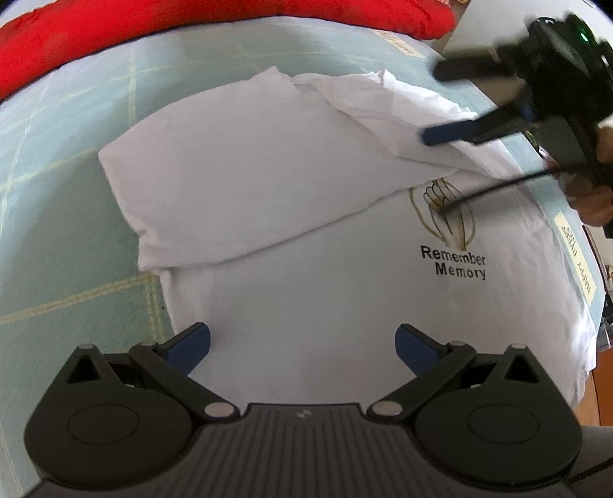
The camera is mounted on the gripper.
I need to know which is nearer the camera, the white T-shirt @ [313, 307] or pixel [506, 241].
The white T-shirt @ [313, 307], I think.
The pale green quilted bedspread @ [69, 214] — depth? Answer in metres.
About 0.16m.
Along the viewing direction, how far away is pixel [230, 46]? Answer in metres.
Looks like 0.32m.
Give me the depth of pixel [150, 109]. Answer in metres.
Estimated at 0.23m.
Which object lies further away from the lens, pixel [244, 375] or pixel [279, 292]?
Pixel [279, 292] lies farther out.
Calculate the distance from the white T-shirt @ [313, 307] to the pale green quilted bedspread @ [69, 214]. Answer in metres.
Around 0.20m, point to point.
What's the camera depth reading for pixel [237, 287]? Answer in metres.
Estimated at 0.16m.
